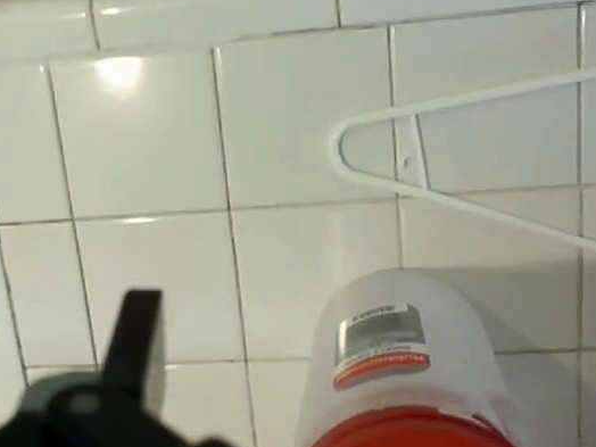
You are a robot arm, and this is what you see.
what depth is the surface at (57, 174) at
Measure in inches. -> 22 inches
Give me the range from the camera to the surface at (182, 142). Measure in inches. -> 22 inches
Give an estimate of the distance between the surface at (193, 356) and the surface at (6, 117). Measure in inches. -> 8 inches
